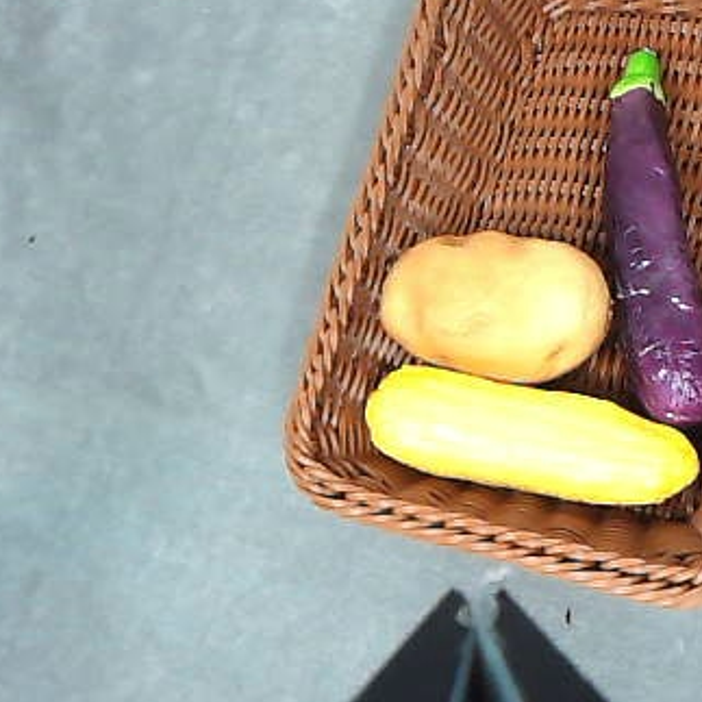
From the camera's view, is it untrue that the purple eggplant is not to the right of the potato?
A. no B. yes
B. yes

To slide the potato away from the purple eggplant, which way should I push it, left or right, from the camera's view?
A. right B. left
B. left

